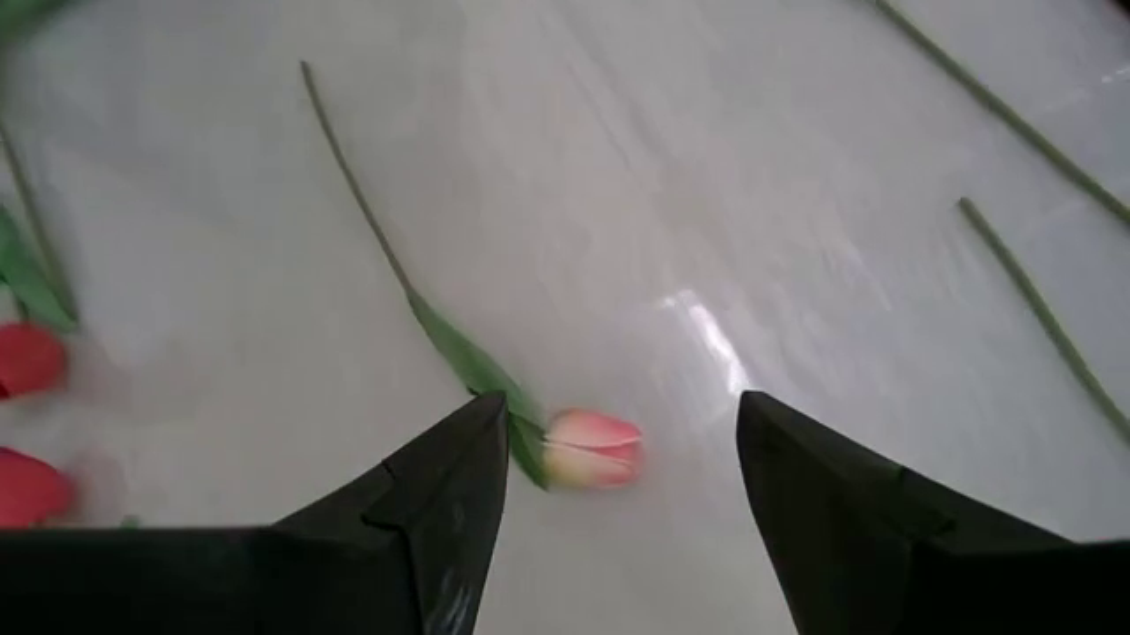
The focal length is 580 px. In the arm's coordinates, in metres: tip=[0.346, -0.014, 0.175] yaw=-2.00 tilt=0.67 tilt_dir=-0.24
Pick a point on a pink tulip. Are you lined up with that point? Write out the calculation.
Pink tulip: at (594, 448)
Spot straight below the gripper: (647, 466)
Offset right in the image ≈ -0.022 m
Offset up in the image ≈ 0.005 m
Image right, in the arm's axes = (cos(yaw), sin(yaw)) = (cos(-2.00), sin(-2.00)) = (-0.416, -0.909)
Image up, in the arm's axes = (-sin(yaw), cos(yaw)) = (0.909, -0.416)
Move = offset right × image right + offset up × image up = -0.022 × (-0.416, -0.909) + 0.005 × (0.909, -0.416) = (0.014, 0.018) m
Target = tip + move = (0.346, -0.014) + (0.014, 0.018) = (0.360, 0.004) m
Distance to move = √(0.014² + 0.018²) = 0.023 m
Lined up (within 0.02 m)? 0.023 ≥ 0.02, so no
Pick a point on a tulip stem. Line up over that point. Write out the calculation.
Tulip stem: at (1072, 358)
Spot straight below the gripper: (647, 466)
Offset right in the image ≈ 0.201 m
Offset up in the image ≈ 0.048 m
Image right, in the arm's axes = (cos(yaw), sin(yaw)) = (cos(-2.00), sin(-2.00)) = (-0.416, -0.909)
Image up, in the arm's axes = (-sin(yaw), cos(yaw)) = (0.909, -0.416)
Move = offset right × image right + offset up × image up = 0.201 × (-0.416, -0.909) + 0.048 × (0.909, -0.416) = (-0.040, -0.203) m
Target = tip + move = (0.346, -0.014) + (-0.040, -0.203) = (0.306, -0.217) m
Distance to move = √((-0.040)² + (-0.203)²) = 0.207 m
Lined up already (within 0.02 m)? 0.207 ≥ 0.02, so no
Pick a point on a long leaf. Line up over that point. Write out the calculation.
Long leaf: at (481, 373)
Spot straight below the gripper: (647, 466)
Offset right in the image ≈ -0.081 m
Offset up in the image ≈ 0.044 m
Image right, in the arm's axes = (cos(yaw), sin(yaw)) = (cos(-2.00), sin(-2.00)) = (-0.416, -0.909)
Image up, in the arm's axes = (-sin(yaw), cos(yaw)) = (0.909, -0.416)
Move = offset right × image right + offset up × image up = -0.081 × (-0.416, -0.909) + 0.044 × (0.909, -0.416) = (0.074, 0.055) m
Target = tip + move = (0.346, -0.014) + (0.074, 0.055) = (0.420, 0.041) m
Distance to move = √(0.074² + 0.055²) = 0.092 m
Lined up already (within 0.02 m)? 0.092 ≥ 0.02, so no
